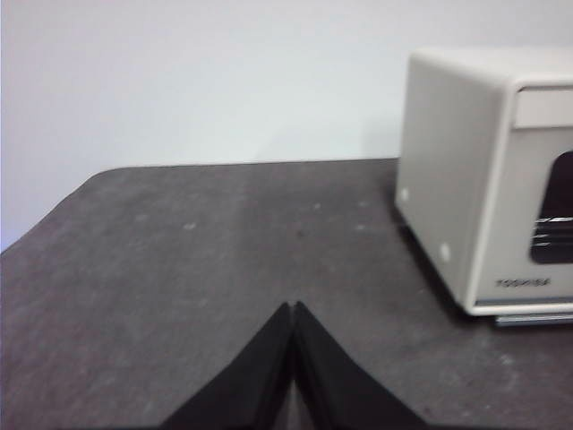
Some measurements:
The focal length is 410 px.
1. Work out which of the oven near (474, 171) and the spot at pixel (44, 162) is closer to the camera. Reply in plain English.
Comparing the oven near (474, 171) with the spot at pixel (44, 162), the nearer to the camera is the oven near (474, 171).
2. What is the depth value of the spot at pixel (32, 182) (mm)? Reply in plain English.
The distance from the camera to the spot at pixel (32, 182) is 726 mm.
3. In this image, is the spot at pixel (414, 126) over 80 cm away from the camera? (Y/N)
N
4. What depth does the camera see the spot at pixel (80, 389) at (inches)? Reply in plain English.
The spot at pixel (80, 389) lies at roughly 11.7 in from the camera.
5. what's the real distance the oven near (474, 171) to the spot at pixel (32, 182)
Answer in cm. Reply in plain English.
The straight-line distance between the oven near (474, 171) and the spot at pixel (32, 182) is 73.6 cm.
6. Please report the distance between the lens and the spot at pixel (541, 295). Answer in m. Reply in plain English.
The spot at pixel (541, 295) is at a depth of 0.317 m.
